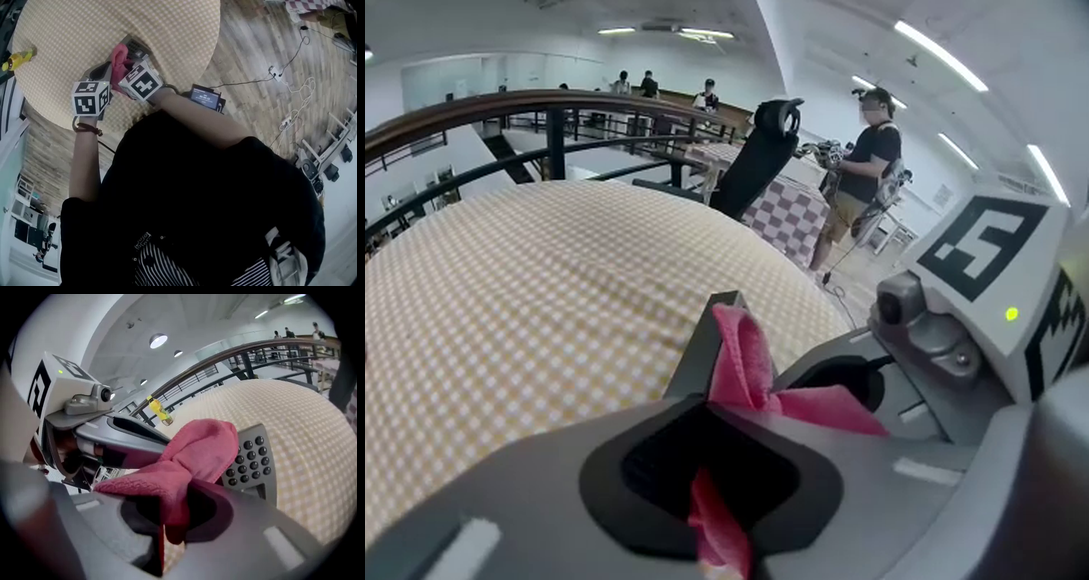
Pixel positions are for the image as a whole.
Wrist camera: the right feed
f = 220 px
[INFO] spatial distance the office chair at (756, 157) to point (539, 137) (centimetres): 569
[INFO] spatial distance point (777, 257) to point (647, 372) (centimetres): 41
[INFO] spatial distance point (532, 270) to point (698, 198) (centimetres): 57
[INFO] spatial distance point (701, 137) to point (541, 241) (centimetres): 202
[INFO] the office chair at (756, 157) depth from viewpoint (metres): 0.88
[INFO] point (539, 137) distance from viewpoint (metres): 3.21
